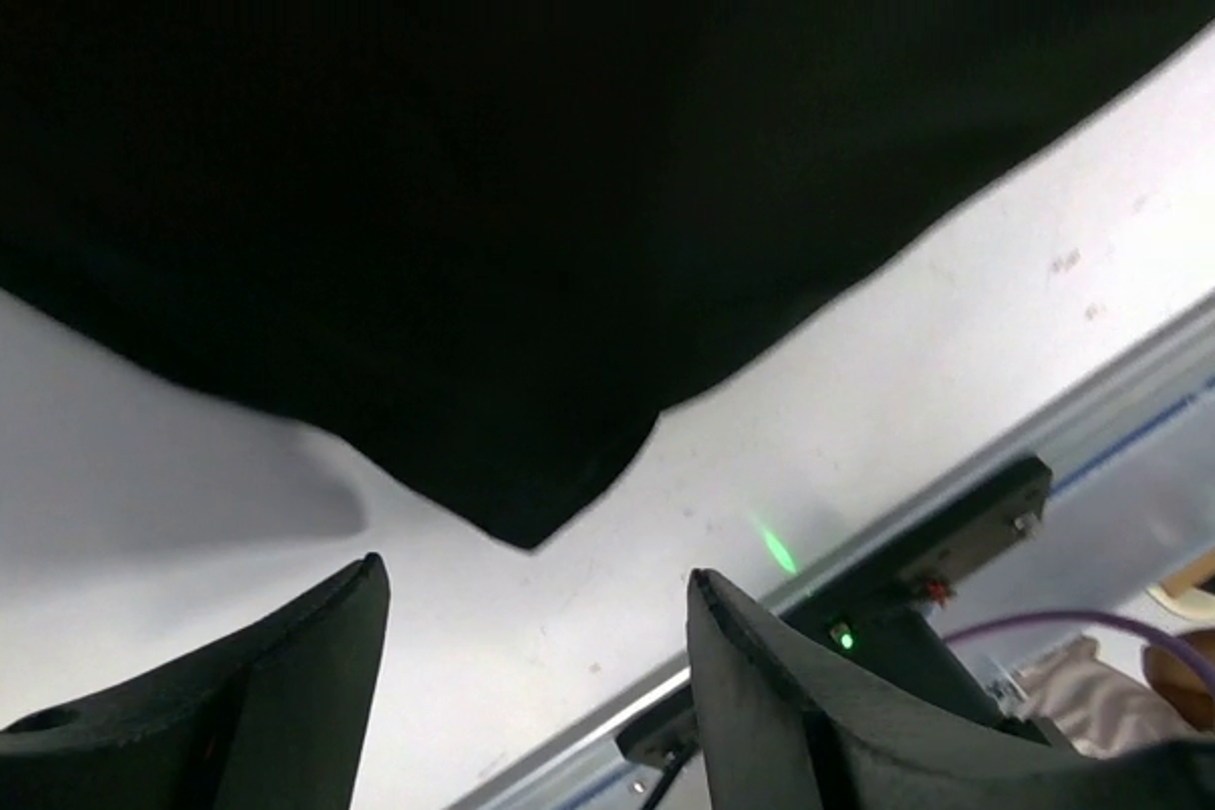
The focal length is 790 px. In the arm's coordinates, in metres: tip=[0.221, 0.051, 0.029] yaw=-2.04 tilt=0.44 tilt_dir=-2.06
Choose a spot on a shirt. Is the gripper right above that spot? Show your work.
Shirt: at (526, 520)
Going straight down, the gripper lands at: (502, 516)
Gap right in the picture ≈ 0.005 m
Gap up in the picture ≈ -0.004 m
Picture right, in the arm's axes = (cos(yaw), sin(yaw)) = (cos(-2.04), sin(-2.04)) = (-0.452, -0.892)
Picture up, in the arm's axes = (-sin(yaw), cos(yaw)) = (0.892, -0.452)
Move = gap right · picture right + gap up · picture up = 0.005 · (-0.452, -0.892) + (-0.004) · (0.892, -0.452) = (-0.006, -0.003) m
Goal = tip + move = (0.221, 0.051) + (-0.006, -0.003) = (0.215, 0.048) m
Distance to move = √((-0.006)² + (-0.003)²) = 0.007 m
Lined up (within 0.02 m)? 0.007 < 0.02, so yes
